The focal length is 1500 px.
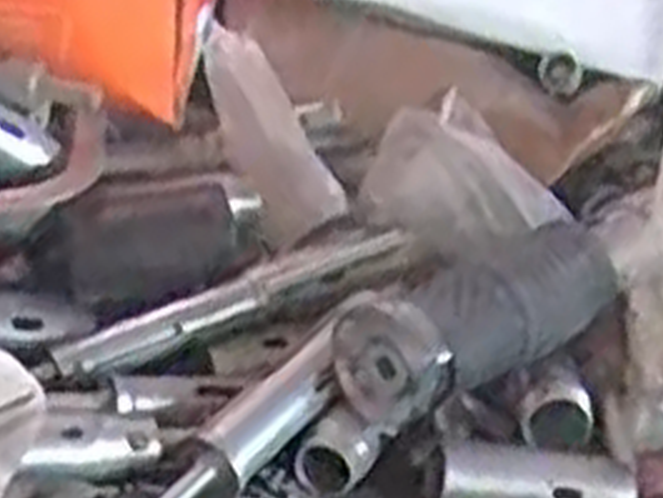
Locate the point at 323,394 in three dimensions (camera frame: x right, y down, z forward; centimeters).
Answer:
(-0.3, 5.0, 51.3)

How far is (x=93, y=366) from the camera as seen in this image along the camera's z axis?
52.4 centimetres

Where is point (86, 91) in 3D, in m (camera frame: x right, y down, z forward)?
(-0.090, -0.058, 0.550)

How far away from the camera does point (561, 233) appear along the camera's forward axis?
0.56m

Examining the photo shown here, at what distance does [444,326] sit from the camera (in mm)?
499

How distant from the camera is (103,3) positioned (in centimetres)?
56.8

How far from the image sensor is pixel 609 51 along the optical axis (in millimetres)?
694

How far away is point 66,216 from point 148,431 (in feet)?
0.29

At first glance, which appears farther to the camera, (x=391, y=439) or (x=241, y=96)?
(x=241, y=96)

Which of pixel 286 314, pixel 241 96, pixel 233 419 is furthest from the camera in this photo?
pixel 241 96

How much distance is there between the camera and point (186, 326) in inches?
21.11

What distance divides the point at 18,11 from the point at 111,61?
0.128 feet

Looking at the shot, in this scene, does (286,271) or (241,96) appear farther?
(241,96)

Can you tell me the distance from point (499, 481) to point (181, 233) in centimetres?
14.5

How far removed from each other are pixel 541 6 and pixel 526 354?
211mm

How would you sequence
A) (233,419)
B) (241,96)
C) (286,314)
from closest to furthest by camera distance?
(233,419)
(286,314)
(241,96)

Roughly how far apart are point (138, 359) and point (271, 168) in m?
0.11

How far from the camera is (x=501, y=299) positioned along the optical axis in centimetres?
52.1

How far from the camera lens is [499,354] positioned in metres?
0.52

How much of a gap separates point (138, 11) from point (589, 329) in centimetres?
20.8

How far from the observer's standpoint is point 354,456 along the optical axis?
1.686 ft

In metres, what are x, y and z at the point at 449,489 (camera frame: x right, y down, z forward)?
(0.040, 0.081, 0.504)

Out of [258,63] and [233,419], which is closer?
[233,419]
